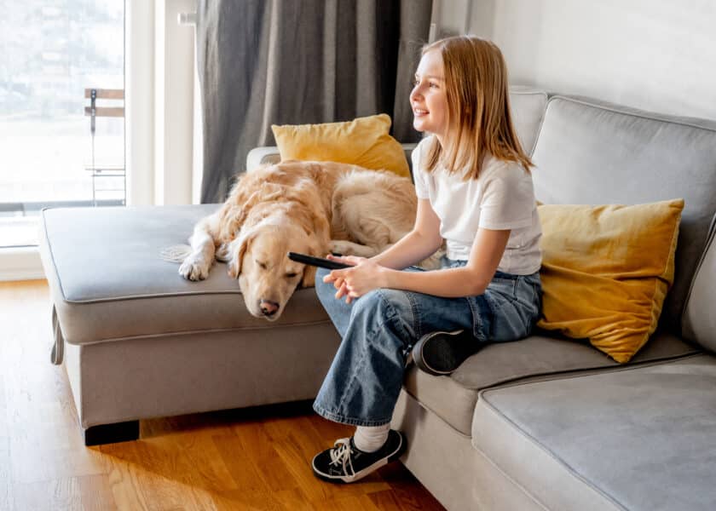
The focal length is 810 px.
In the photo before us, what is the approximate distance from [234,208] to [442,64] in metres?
0.95

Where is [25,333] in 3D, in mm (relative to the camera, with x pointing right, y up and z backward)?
(-1206, -283, -2941)

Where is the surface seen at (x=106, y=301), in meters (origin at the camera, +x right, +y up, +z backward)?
(-0.66, -0.12, -2.11)

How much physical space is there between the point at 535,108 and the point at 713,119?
21.6 inches

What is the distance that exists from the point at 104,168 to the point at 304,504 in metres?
2.30

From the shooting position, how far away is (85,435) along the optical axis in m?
2.23

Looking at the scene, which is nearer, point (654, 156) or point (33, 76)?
point (654, 156)

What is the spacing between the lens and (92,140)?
3734 millimetres

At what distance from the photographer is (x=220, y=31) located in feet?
11.0

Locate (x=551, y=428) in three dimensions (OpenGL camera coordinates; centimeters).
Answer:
(38, -34, -157)

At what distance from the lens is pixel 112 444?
2262 millimetres

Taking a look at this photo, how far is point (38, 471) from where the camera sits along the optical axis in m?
2.08

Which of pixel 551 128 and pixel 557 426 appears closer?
pixel 557 426

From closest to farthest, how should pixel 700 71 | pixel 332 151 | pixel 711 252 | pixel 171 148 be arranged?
1. pixel 711 252
2. pixel 700 71
3. pixel 332 151
4. pixel 171 148

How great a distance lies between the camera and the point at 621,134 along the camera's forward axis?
2.29 m

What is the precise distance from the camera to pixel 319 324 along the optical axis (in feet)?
7.82

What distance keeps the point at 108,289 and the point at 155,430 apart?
0.48 m

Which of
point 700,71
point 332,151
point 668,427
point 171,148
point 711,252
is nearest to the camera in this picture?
point 668,427

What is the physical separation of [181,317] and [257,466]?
0.45m

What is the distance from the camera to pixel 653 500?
134 cm

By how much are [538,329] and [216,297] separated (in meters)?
0.86

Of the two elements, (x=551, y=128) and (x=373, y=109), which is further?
(x=373, y=109)

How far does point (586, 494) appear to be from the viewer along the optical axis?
4.64ft
